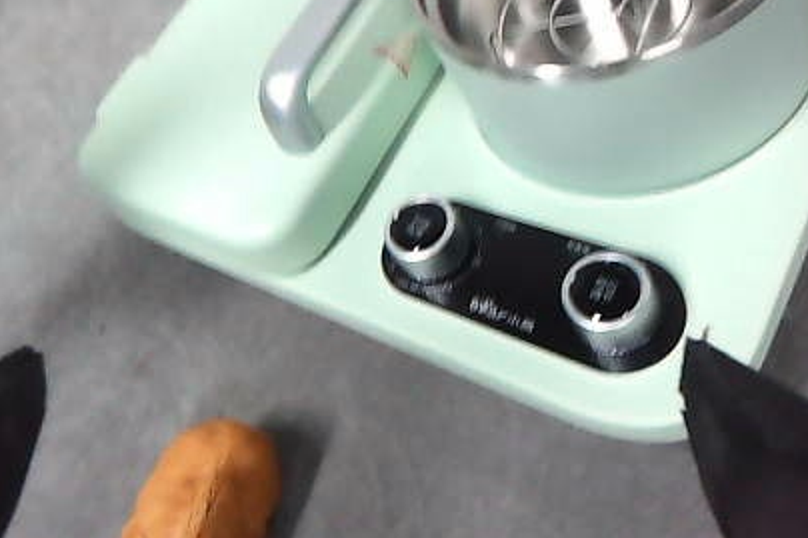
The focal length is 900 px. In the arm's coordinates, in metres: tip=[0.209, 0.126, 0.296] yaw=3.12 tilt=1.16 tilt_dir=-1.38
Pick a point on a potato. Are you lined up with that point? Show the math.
Potato: pixel (201, 527)
Spot straight below the gripper: below the picture
Offset right in the picture ≈ -0.182 m
Offset up in the picture ≈ 0.082 m
Picture right, in the arm's axes = (cos(yaw), sin(yaw)) = (cos(3.12), sin(3.12)) = (-1.000, 0.022)
Picture up, in the arm's axes = (-sin(yaw), cos(yaw)) = (-0.022, -1.000)
Move = offset right × picture right + offset up × picture up = -0.182 × (-1.000, 0.022) + 0.082 × (-0.022, -1.000) = (0.180, -0.086) m
New position = tip + move = (0.209, 0.126) + (0.180, -0.086) = (0.389, 0.040) m
Distance to move = √(0.180² + (-0.086)²) = 0.199 m
Lined up (within 0.02 m)? 0.199 ≥ 0.02, so no
